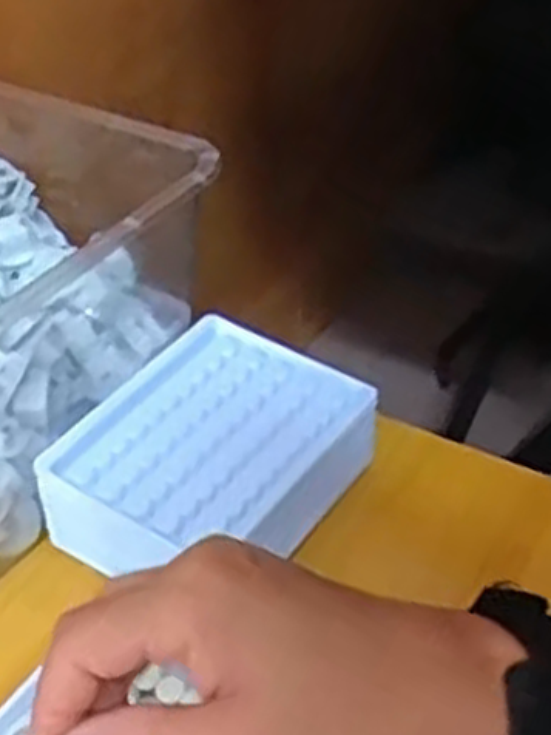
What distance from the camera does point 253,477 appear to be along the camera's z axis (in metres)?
0.482

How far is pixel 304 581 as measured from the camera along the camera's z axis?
1.065 ft

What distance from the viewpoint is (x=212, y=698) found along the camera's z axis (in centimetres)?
31.4

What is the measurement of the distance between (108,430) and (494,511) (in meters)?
0.197

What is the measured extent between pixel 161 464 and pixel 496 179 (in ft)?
3.191

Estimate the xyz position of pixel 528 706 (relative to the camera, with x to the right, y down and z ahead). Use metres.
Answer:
(0.072, 0.097, 0.324)

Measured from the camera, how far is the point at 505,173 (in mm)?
1354

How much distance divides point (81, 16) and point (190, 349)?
1.442ft

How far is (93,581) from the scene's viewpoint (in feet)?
1.640

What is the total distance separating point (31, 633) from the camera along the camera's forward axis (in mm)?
490

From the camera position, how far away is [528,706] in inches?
12.76

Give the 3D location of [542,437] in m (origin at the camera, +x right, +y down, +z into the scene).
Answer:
(0.203, 0.054, 0.874)

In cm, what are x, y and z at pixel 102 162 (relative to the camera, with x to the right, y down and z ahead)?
(-9.0, -10.6, 58.0)

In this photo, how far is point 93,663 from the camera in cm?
31.7

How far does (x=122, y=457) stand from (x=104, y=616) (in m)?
0.169

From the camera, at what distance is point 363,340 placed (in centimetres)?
137.1
